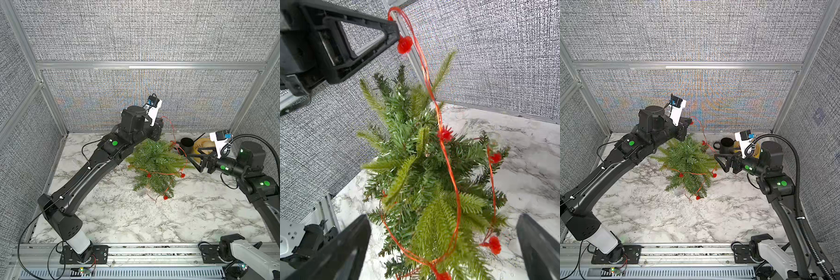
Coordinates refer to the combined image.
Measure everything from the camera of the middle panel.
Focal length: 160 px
Which way should I jog the tool to line it up with the tree at (423, 174), left or right? Left
After a 44 millimeters push forward along its pointing axis, is the end effector still shy of the tree at (423, 174)? (Y/N) Y
